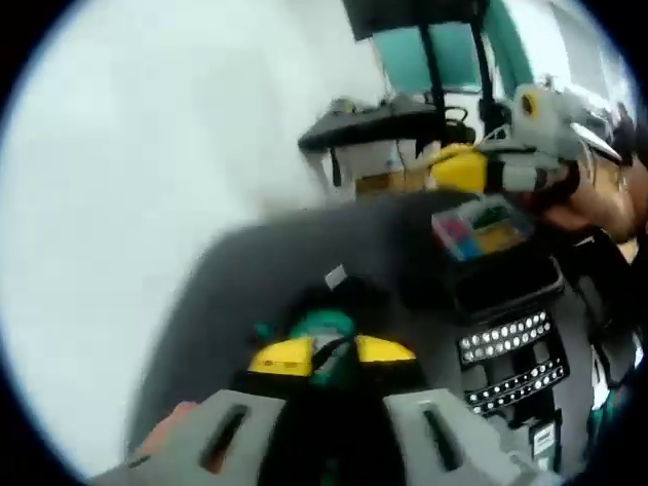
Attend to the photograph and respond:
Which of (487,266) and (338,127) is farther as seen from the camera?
(338,127)

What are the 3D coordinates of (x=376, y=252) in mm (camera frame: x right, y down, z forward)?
(52, 9, 214)

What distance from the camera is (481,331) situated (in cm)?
10.7

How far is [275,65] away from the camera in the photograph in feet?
2.153

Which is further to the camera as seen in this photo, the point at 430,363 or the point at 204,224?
the point at 204,224

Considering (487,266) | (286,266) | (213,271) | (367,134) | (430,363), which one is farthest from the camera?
(367,134)

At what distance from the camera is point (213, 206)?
1.396ft

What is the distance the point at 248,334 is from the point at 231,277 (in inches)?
3.97

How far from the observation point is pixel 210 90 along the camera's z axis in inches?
15.03

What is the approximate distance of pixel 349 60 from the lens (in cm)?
125.3

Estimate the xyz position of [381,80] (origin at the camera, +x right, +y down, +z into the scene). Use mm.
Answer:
(489, -1403, 1450)

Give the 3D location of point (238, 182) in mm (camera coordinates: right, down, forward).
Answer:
(-218, -154, 511)

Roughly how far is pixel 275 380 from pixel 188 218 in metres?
0.392

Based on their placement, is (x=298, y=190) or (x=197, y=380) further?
(x=298, y=190)

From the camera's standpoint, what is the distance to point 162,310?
0.272 meters

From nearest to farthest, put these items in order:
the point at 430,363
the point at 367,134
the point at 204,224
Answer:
the point at 430,363 < the point at 204,224 < the point at 367,134

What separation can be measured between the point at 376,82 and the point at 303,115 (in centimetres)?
107.1

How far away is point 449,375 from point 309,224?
0.814 ft

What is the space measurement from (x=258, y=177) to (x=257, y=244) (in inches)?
13.96

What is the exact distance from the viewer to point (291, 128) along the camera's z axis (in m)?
0.791

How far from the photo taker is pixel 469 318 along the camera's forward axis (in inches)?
4.68

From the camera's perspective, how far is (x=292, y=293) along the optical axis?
210mm

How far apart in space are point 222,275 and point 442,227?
0.282m
